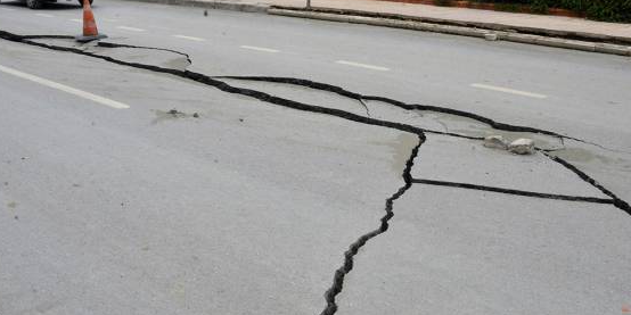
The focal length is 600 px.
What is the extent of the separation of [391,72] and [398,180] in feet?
13.6

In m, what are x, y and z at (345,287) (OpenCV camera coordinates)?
(0.16, 0.68, 3.12)

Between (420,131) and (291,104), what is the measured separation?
1639 mm

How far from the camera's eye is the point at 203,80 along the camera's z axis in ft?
25.7

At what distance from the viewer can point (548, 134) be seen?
18.7ft

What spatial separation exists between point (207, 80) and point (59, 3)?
13.2 m

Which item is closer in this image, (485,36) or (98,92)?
(98,92)

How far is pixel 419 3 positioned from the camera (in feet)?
55.0

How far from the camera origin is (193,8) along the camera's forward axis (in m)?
17.5

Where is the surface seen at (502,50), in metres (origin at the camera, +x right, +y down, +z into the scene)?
(3.37, -1.92, 10.59)

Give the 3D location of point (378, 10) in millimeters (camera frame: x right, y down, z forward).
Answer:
(1612, -3743, 15071)

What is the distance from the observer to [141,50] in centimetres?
995

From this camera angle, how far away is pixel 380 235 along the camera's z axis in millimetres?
3669

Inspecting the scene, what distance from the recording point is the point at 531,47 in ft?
36.4

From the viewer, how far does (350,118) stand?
618 cm

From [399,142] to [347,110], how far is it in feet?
3.77

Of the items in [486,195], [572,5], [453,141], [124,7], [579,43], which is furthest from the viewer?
[124,7]

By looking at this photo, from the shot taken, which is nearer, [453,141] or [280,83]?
[453,141]

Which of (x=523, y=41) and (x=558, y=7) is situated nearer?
(x=523, y=41)

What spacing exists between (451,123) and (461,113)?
1.22ft

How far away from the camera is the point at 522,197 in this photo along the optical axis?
424 centimetres

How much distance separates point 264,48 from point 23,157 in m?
5.86

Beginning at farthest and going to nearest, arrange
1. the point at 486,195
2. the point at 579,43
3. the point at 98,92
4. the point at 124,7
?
the point at 124,7 → the point at 579,43 → the point at 98,92 → the point at 486,195
